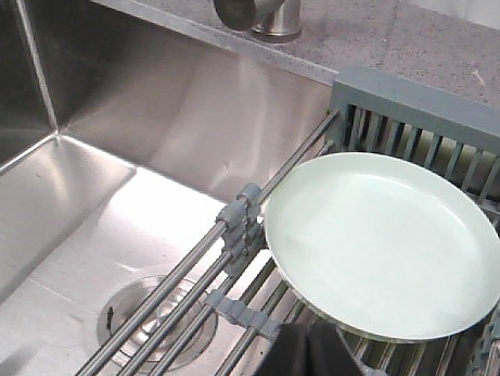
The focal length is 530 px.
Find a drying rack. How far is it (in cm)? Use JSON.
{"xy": [181, 312], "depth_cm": 30.8}
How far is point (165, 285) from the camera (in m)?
0.306
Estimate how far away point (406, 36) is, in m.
0.533
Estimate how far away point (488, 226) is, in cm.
37.8
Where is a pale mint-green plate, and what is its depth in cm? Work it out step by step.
Pixel: (385, 245)
Edge pixels: (283, 180), (485, 315)
Span in pixels = √((485 − 283)² + (315 − 180)²) = 243 px
Actual span ≈ 16.9 cm
Depth = focal length × actual span ÷ span in pixels = 530 × 16.9 ÷ 243 = 36.9 cm
